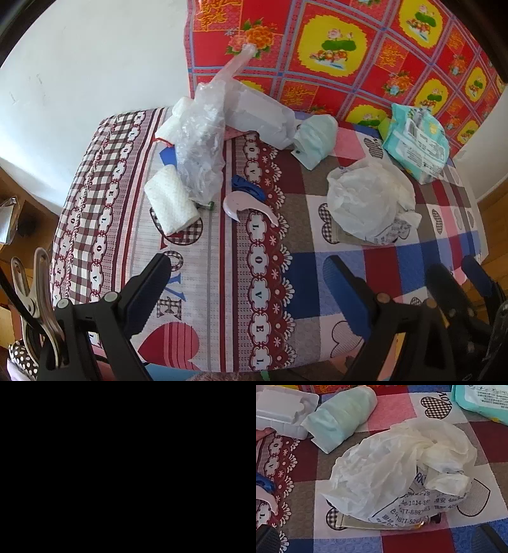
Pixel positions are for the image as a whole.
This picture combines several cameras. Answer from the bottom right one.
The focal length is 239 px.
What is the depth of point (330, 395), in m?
0.40
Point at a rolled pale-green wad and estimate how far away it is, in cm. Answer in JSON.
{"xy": [343, 419], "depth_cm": 32.3}
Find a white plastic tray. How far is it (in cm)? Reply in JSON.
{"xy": [276, 409], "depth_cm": 32.0}
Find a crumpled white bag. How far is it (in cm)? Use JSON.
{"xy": [402, 465], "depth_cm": 22.7}
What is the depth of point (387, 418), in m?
0.35
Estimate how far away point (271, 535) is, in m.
0.10
